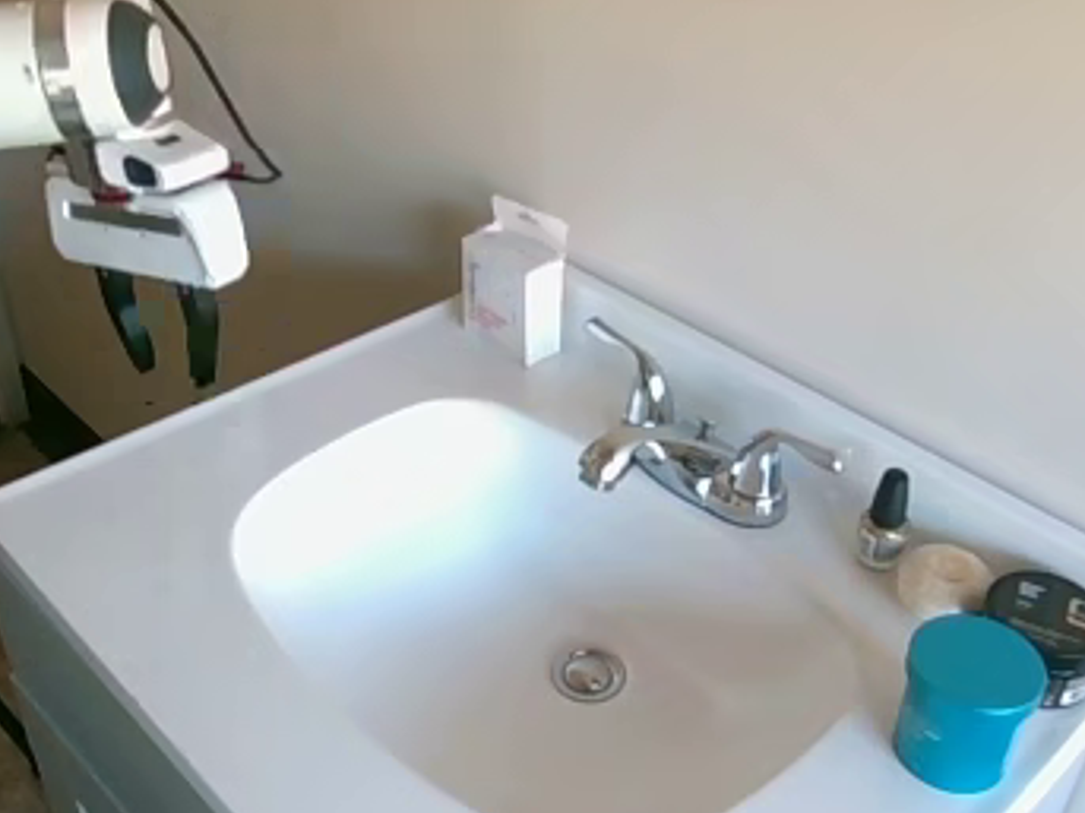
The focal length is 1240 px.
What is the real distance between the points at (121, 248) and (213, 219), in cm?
10.8
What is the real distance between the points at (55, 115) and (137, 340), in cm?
26.7
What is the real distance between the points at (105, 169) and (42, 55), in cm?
12.9
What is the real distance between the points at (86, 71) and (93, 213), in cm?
20.8
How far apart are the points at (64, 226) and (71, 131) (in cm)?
20.5
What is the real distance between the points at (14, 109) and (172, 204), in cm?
13.4
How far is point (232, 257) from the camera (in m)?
0.943
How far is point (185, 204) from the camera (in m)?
0.911
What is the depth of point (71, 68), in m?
0.804
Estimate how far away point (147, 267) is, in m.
0.976
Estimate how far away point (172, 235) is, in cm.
94.1
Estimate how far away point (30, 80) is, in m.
0.803
